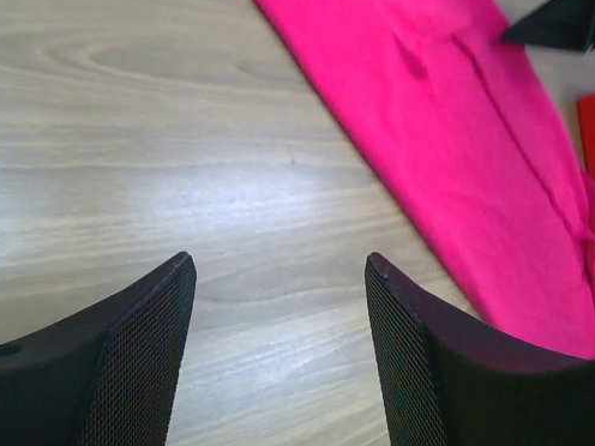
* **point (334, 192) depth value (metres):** 0.358
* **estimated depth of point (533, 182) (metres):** 0.505
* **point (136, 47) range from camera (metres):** 0.283
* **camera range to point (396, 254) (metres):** 0.388
